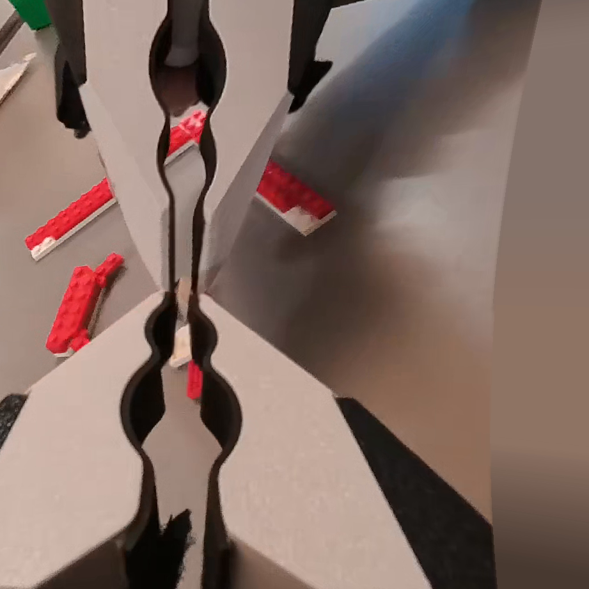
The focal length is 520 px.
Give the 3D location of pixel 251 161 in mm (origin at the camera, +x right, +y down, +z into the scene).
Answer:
(-15, -37, 156)

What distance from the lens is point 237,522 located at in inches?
2.71

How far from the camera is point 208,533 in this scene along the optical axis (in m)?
0.079

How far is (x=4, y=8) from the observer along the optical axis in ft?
2.080

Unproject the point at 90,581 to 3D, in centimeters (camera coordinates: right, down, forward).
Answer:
(-2.6, 3.8, 5.9)

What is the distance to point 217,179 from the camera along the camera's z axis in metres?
0.150

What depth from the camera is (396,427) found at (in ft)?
0.547

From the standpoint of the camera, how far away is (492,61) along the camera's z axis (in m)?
0.265

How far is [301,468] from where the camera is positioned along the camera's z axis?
0.265 feet

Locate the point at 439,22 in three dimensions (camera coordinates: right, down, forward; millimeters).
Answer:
(64, -130, 295)

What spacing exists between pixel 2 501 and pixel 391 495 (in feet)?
0.188

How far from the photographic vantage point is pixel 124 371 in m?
0.096

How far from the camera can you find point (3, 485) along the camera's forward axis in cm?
6.6
